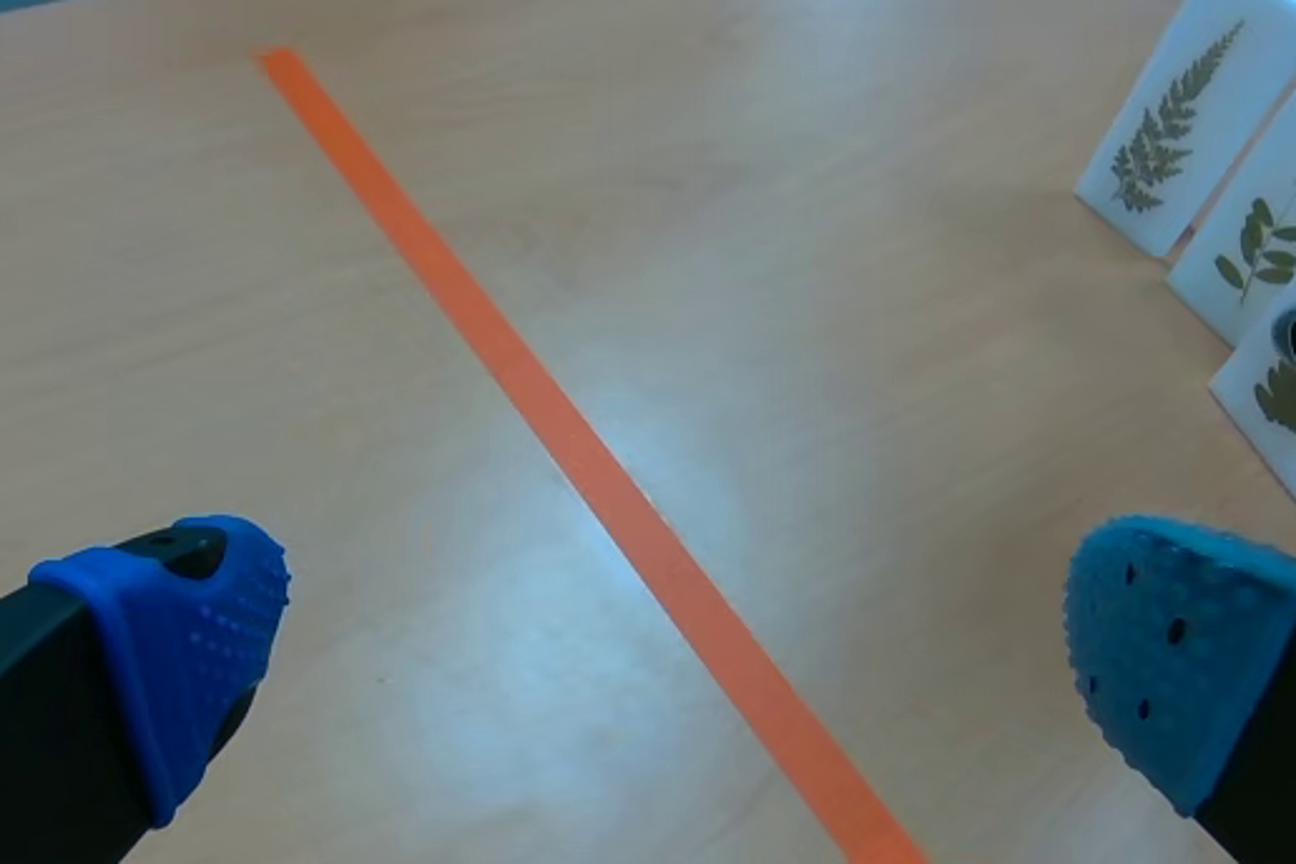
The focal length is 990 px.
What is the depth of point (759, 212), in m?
0.435
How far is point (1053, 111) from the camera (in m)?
0.492
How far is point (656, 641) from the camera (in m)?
0.314
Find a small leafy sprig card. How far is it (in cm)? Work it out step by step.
Location: (1239, 38)
Opposite edges: (1143, 71), (1246, 139)
Size in pixels = √((1246 - 1143)² + (139 - 71)²) = 123 px
True size ≈ 5.0 cm
Distance from the camera = focal length · true size / size in pixels = 990 · 5.0 / 123 = 40.2 cm
